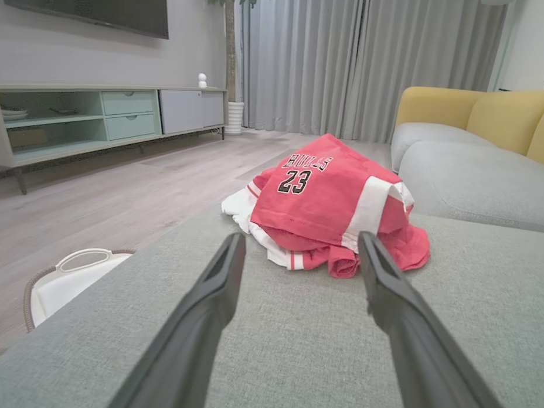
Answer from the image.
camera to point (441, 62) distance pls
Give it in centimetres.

About 307 centimetres from the camera.

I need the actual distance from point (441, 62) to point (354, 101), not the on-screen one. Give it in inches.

I get 41 inches.

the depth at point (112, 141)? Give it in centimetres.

Depth: 189 centimetres.

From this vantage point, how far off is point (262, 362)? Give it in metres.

About 0.21 metres.

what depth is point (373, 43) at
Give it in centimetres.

About 327 centimetres from the camera.

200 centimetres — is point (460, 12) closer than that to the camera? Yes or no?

No

